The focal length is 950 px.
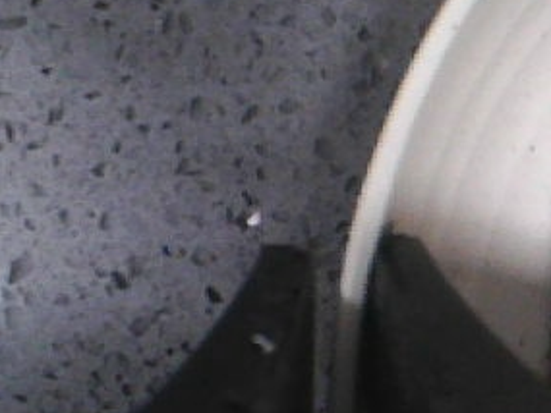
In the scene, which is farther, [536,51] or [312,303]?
[536,51]

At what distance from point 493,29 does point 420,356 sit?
0.064 meters

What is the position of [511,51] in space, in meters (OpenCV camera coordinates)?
(0.036, -0.023, 0.141)

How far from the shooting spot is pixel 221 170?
0.133 metres

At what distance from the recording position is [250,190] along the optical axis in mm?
134

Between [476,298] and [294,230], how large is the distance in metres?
0.029

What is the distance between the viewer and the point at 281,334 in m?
0.095

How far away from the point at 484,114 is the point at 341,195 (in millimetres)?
25

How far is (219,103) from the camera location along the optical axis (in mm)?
133

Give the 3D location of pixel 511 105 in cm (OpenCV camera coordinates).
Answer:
(3.6, -1.5, 14.3)

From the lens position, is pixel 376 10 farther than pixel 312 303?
Yes

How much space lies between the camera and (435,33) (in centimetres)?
12.6

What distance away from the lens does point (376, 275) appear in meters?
0.112

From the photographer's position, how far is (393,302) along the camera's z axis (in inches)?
4.02

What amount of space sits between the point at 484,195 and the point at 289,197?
3.0 cm

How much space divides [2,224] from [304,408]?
5.3 centimetres

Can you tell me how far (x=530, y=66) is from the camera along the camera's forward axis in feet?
0.468

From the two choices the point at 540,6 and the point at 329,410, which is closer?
the point at 329,410

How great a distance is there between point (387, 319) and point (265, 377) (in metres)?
0.019

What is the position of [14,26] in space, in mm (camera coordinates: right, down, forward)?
(-35, -24, 127)

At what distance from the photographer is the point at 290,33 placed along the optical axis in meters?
0.134
